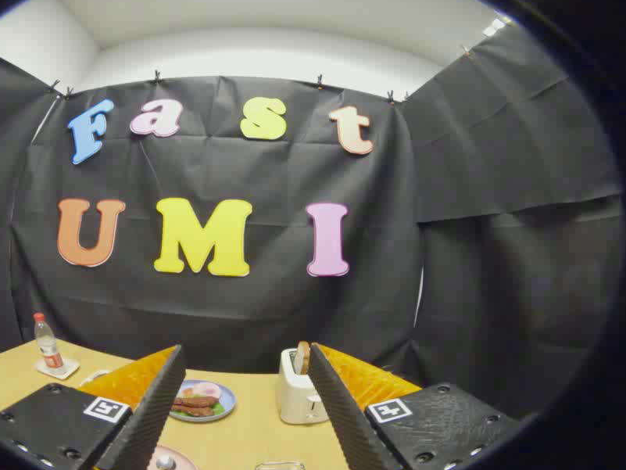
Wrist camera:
<question>What depth would a depth sensor at the camera report for the white toaster at (297, 396)?</question>
<answer>0.405m</answer>
<question>For the point at (133, 278) and the point at (327, 343), whose distance to the camera is larger?</question>
<answer>The point at (327, 343)</answer>
<question>camera to the point at (377, 349) distance pls</question>
<answer>0.877m</answer>
